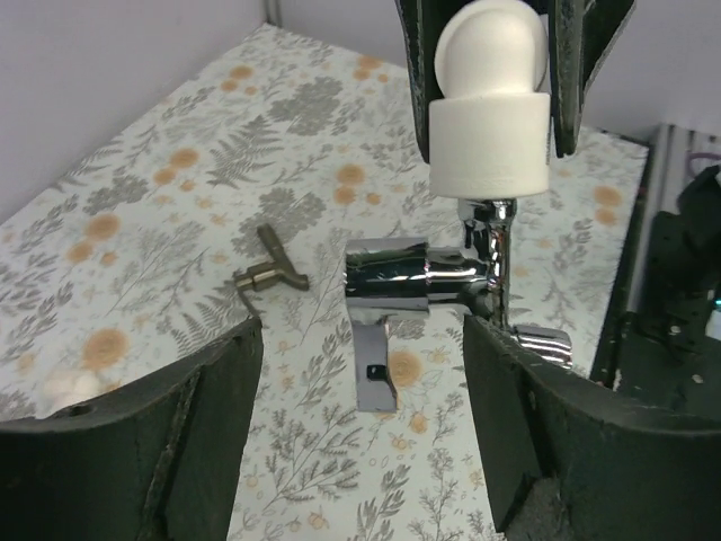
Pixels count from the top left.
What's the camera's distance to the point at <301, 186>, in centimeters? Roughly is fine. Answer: The camera is 60 centimeters from the point at <301, 186>.
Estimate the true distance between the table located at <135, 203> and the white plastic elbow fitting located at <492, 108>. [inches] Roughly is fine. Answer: Straight line: 22 inches.
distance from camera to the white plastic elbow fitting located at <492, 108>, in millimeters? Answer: The camera is 123 millimeters from the white plastic elbow fitting located at <492, 108>.
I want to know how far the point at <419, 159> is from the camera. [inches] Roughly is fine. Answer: I'd estimate 25 inches.
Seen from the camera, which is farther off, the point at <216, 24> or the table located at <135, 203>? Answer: I'd go with the point at <216, 24>.
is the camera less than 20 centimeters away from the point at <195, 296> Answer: No
